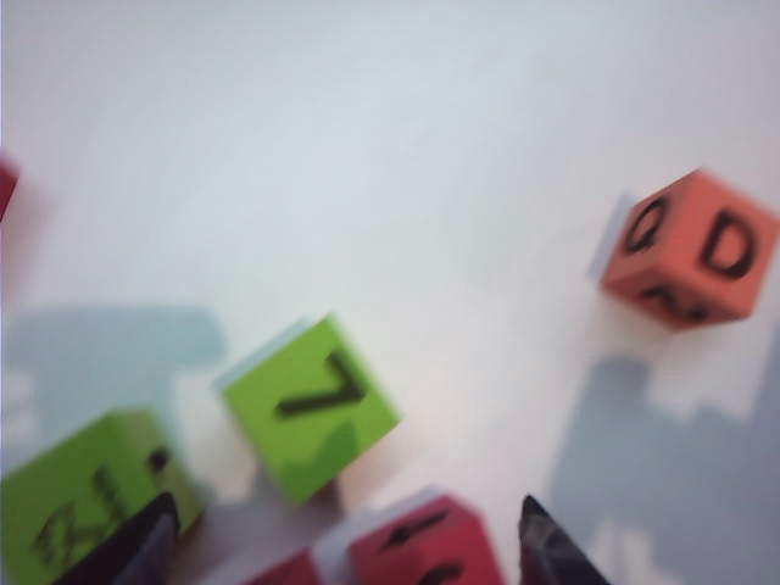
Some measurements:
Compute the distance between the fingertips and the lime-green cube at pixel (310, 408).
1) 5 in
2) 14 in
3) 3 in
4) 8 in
1
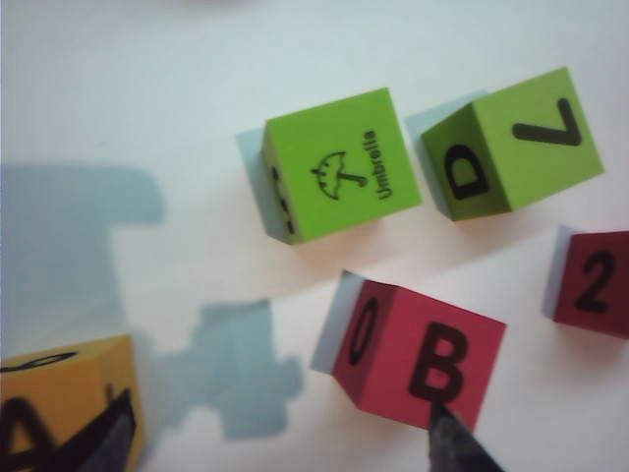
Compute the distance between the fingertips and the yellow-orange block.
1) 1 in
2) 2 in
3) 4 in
3
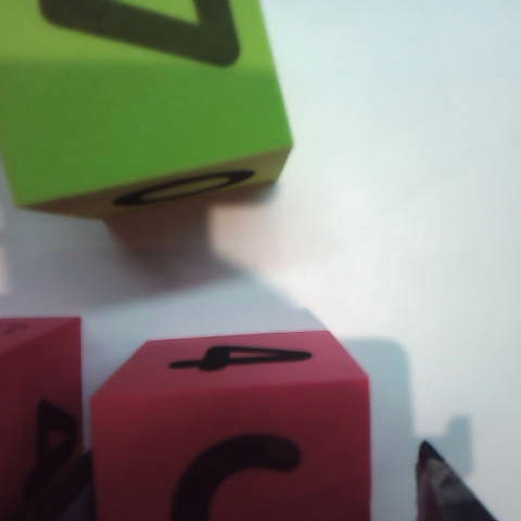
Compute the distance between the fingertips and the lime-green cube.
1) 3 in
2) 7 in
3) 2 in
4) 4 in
1
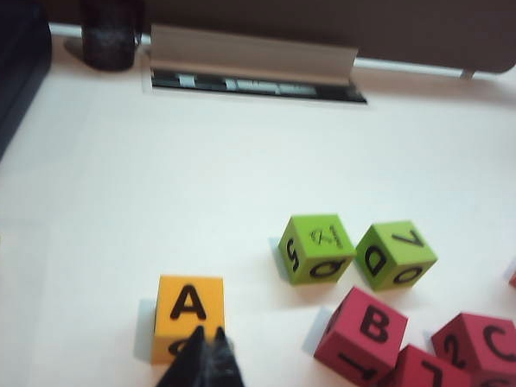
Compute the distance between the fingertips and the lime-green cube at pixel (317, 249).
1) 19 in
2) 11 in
2
